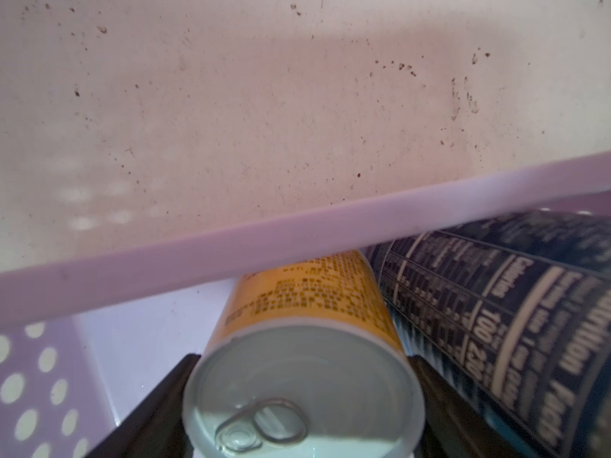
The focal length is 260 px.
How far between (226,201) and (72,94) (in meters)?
0.08

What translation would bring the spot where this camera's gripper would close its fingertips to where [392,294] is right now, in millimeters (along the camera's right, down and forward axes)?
(41, -21, 24)

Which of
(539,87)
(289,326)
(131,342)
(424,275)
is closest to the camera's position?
(289,326)

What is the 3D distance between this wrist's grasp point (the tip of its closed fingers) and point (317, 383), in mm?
30

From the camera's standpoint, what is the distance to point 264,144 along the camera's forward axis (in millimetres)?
133

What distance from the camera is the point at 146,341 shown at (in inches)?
5.35

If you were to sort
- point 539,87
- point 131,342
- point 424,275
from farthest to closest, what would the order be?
point 539,87
point 131,342
point 424,275

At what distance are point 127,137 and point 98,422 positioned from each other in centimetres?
13.5

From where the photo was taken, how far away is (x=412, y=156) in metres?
0.15

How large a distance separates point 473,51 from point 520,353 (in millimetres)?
157

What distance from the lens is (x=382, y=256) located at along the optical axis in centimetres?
13.5

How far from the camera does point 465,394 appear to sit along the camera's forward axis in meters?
0.08

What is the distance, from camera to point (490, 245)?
86 mm

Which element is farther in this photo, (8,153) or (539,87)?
(539,87)

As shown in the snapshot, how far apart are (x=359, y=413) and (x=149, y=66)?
0.505 ft

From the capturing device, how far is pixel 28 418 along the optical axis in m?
0.10

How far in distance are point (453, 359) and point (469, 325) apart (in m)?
0.01

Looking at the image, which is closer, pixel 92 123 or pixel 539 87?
pixel 92 123

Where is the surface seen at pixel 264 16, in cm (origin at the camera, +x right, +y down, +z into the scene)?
(-2.0, -9.8, 12.4)

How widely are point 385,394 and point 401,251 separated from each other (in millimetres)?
65

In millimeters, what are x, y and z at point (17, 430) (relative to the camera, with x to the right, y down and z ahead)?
(-106, 69, 94)

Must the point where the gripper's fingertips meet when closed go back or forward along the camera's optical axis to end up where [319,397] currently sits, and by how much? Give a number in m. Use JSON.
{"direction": "back", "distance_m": 0.027}

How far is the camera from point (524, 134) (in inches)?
6.43

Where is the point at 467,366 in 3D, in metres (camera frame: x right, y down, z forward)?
(0.049, 0.039, 0.079)

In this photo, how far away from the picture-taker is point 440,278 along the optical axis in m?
0.10

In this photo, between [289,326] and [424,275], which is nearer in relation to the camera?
[289,326]

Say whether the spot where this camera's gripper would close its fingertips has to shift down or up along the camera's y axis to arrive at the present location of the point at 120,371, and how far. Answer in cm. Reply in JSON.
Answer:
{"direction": "down", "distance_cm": 2.2}
